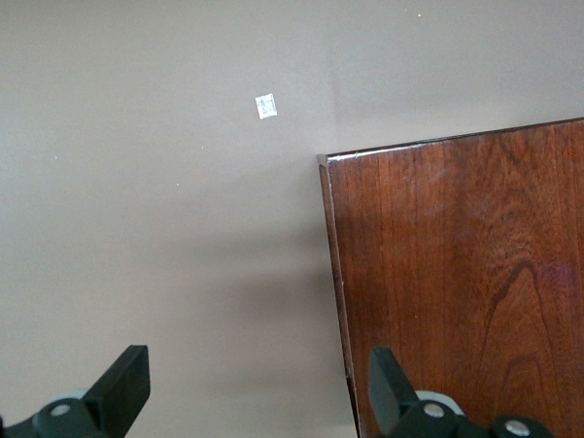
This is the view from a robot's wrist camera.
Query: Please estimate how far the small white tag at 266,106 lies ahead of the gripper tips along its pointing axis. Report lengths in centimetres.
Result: Close to 36.8 centimetres.
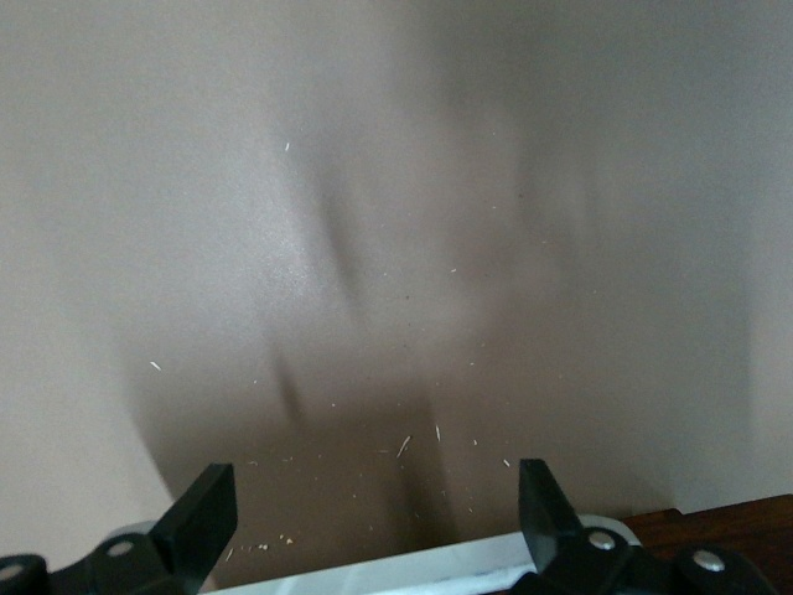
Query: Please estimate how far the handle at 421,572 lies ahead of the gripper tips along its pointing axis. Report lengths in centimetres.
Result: Close to 5.7 centimetres.
